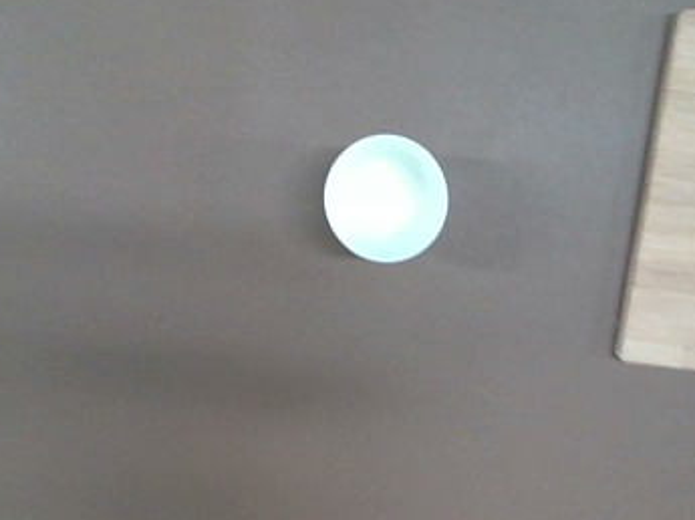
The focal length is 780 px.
the spot at pixel (605, 490) depth = 22.3 inches
the spot at pixel (236, 75) depth = 22.0 inches
the spot at pixel (347, 398) depth = 22.7 inches
the spot at pixel (597, 261) depth = 21.7 inches
the spot at pixel (121, 25) depth = 22.2 inches
the spot at pixel (359, 490) depth = 23.0 inches
depth at the spot at pixel (127, 156) = 22.5 inches
direct distance the spot at pixel (127, 156)–the spot at pixel (347, 398) = 9.3 inches
